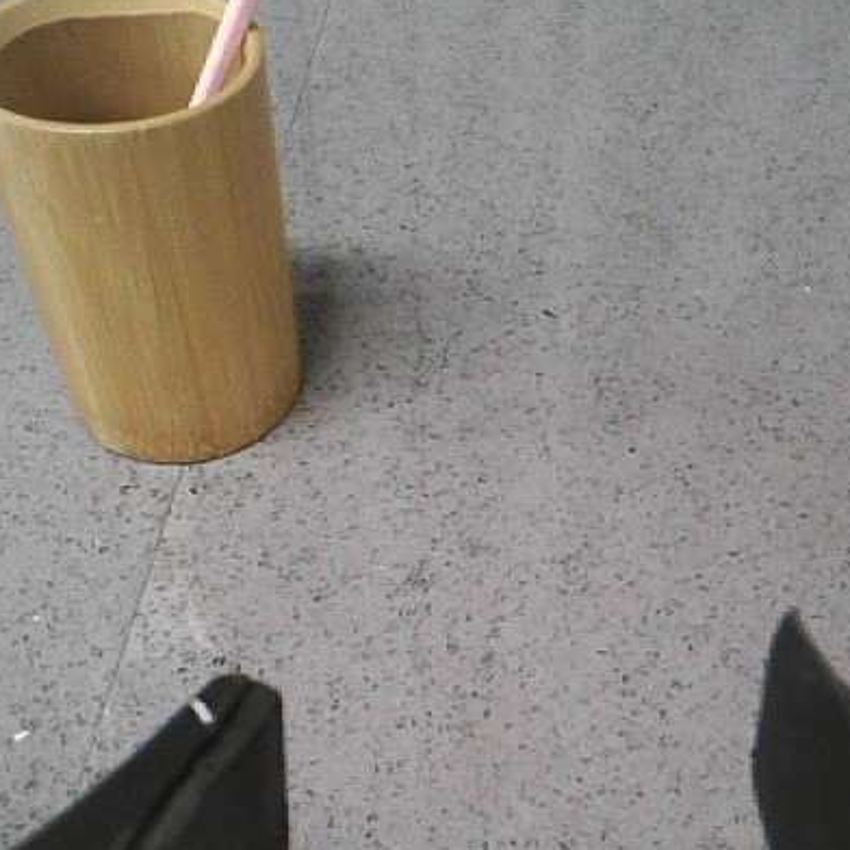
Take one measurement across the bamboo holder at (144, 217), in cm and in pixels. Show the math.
Actual size ≈ 7.6 cm
Edges: (8, 223), (283, 206)
Size in pixels = √((283 - 8)² + (223 - 206)²) = 276 px
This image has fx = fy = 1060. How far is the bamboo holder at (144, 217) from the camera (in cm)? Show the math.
Distance = focal length · actual size / size in pixels = 1060 · 7.6 / 276 = 29.2 cm
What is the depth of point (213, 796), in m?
0.09
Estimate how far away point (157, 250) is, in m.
0.30
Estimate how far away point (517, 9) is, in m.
0.58
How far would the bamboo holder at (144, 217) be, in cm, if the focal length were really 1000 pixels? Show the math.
Distance = focal length · actual size / size in pixels = 1000 · 7.6 / 276 = 27.5 cm
